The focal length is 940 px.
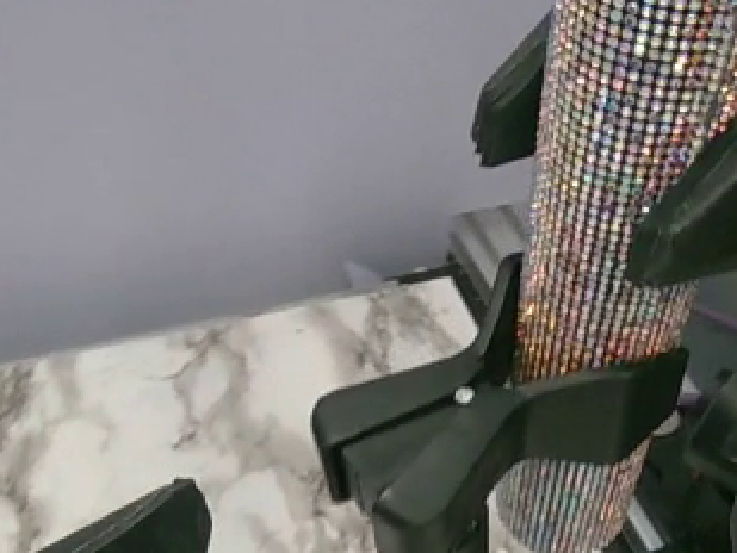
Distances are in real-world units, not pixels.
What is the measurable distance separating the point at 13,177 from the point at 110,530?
1.551 ft

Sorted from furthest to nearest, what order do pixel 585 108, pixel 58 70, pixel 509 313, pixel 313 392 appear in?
pixel 313 392
pixel 58 70
pixel 509 313
pixel 585 108

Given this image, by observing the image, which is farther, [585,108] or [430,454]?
[430,454]

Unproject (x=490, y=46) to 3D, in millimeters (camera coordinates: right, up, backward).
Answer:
(78, 143, -604)

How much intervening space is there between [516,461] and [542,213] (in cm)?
5.5

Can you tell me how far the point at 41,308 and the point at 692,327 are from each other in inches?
16.55

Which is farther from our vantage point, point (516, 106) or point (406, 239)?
point (406, 239)

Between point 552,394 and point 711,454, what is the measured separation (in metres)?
0.25

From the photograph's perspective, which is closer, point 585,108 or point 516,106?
point 585,108

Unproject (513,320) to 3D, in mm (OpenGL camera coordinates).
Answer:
(33, -10, -208)

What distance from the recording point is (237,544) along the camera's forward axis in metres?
0.49

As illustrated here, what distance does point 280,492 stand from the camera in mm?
520

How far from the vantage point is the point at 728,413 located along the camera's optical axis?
39.7cm

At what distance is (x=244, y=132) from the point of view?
58.7 centimetres

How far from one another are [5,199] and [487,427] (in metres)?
0.44

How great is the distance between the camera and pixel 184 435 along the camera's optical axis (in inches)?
21.65

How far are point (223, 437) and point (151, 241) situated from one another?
139 millimetres

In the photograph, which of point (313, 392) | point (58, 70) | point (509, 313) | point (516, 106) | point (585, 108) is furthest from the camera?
point (313, 392)

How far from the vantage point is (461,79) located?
0.61 m

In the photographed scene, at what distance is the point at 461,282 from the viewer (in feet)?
2.18

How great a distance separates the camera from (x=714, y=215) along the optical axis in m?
0.16

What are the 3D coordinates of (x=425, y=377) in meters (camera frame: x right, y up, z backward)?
(0.013, -0.022, -0.201)

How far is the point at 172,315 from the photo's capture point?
0.66 meters
